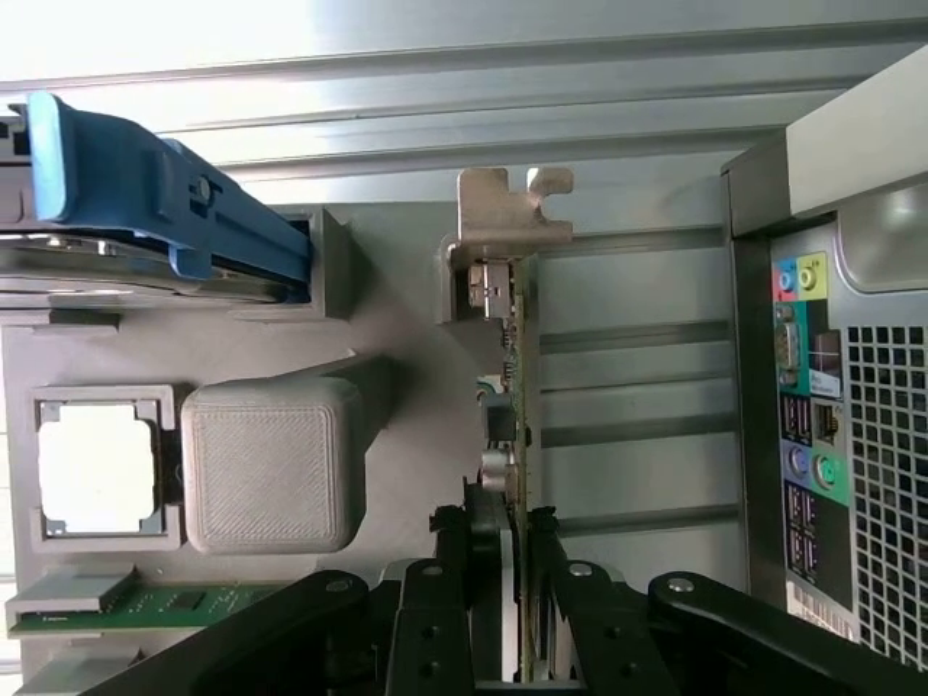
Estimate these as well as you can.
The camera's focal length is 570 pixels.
**For a two-finger grasp, how wide is the grey holder near x=276, y=445 in inches? Roughly is fine.**
That'd be about 1 in.

**So how far away from us is the grey holder near x=276, y=445 in this picture in inches? Roughly is fine.**
Somewhere near 4 in.

